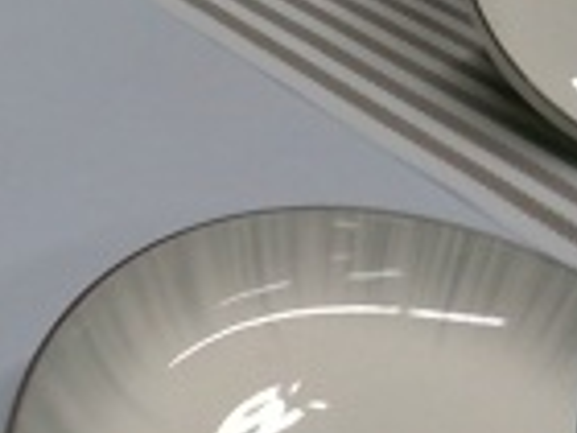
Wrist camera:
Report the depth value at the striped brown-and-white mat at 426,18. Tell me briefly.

Approximately 45.7 cm.

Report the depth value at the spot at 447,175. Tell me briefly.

Approximately 35.2 cm.

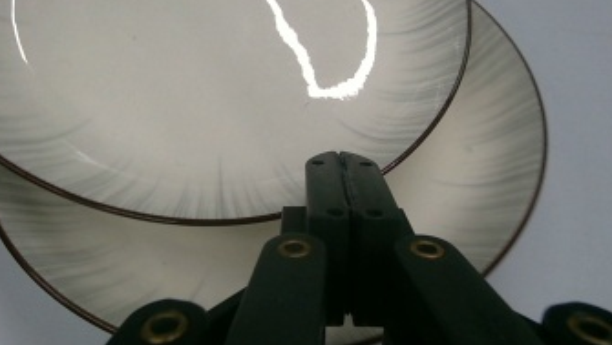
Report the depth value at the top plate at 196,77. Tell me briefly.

Approximately 16.9 cm.

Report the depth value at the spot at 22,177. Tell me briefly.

Approximately 10.1 cm.

